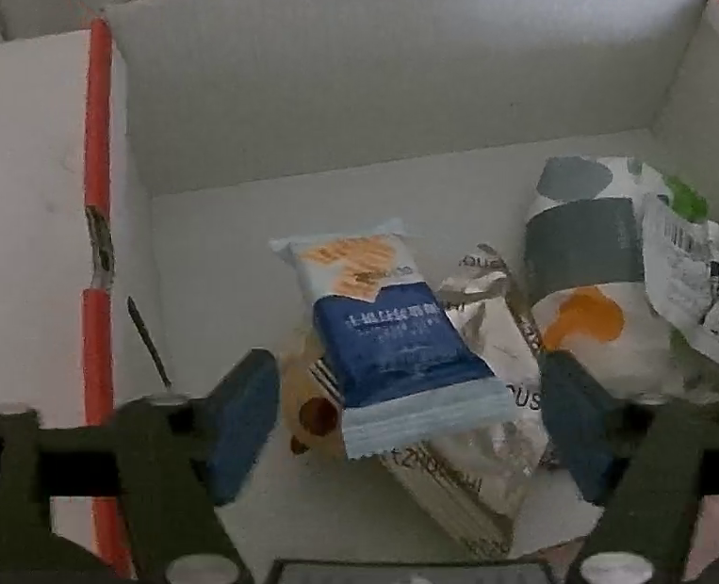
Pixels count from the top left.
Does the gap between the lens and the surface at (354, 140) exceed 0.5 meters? Nope.
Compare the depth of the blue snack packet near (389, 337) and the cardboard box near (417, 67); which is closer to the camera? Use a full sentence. Of the cardboard box near (417, 67) and the blue snack packet near (389, 337), the one nearer the lens is the blue snack packet.
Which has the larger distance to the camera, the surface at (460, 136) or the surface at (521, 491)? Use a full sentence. Of the surface at (460, 136) and the surface at (521, 491), the more remote from the camera is the surface at (460, 136).
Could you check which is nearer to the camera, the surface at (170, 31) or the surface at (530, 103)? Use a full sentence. Of the surface at (530, 103) and the surface at (170, 31), the one nearer the lens is the surface at (170, 31).
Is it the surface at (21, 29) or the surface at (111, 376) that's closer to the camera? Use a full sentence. Comparing how far the surface at (21, 29) and the surface at (111, 376) are from the camera, the nearer is the surface at (111, 376).
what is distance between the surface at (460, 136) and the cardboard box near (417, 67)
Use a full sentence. A straight line from the surface at (460, 136) to the cardboard box near (417, 67) would be 0.054 meters long.
